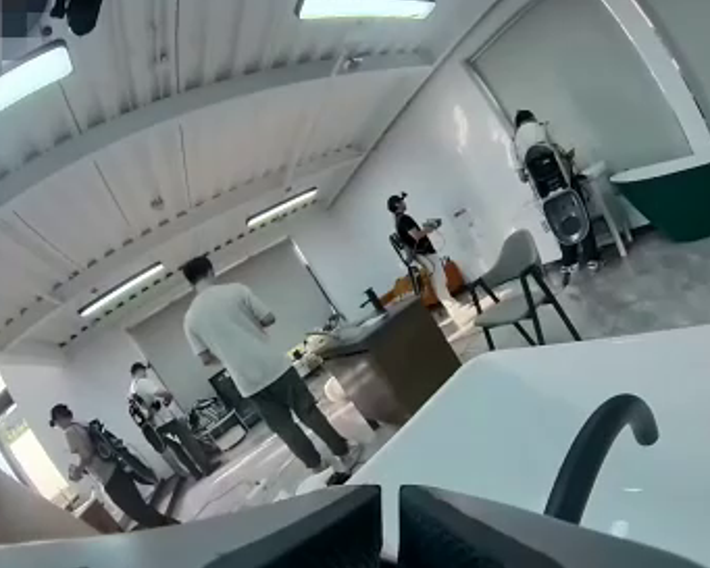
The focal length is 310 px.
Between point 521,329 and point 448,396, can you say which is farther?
point 521,329

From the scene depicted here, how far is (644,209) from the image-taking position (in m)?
2.027

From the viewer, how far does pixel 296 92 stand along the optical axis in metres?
2.985

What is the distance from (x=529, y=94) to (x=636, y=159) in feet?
4.208

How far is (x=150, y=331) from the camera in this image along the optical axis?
4538 millimetres

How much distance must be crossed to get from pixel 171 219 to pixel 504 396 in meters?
4.153

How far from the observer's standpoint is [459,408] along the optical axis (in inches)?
35.84

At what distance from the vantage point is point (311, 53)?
2542 millimetres

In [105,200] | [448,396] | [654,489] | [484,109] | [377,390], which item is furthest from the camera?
[484,109]

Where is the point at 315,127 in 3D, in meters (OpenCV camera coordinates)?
(-0.510, -1.962, 3.868)

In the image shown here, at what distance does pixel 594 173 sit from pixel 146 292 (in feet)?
19.724

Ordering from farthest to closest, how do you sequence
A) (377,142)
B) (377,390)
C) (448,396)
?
1. (377,142)
2. (377,390)
3. (448,396)

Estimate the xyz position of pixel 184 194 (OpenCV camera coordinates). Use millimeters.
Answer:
(-1963, -1065, 3476)

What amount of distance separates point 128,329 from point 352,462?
4390 mm

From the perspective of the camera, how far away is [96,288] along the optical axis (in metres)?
3.458

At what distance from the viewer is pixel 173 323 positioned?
4.694 m

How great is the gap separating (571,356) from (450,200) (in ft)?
12.708

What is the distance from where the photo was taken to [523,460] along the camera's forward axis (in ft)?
2.627

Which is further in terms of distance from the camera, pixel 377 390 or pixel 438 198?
pixel 438 198

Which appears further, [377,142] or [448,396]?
[377,142]

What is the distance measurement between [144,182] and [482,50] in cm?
374.3

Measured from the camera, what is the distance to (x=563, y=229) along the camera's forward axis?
2.438m

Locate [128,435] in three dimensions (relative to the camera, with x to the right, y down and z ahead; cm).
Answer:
(-366.4, 225.1, 411.4)
